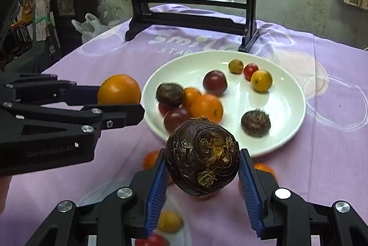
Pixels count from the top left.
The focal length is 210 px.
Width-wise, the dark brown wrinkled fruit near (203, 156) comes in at 1.6 inches.
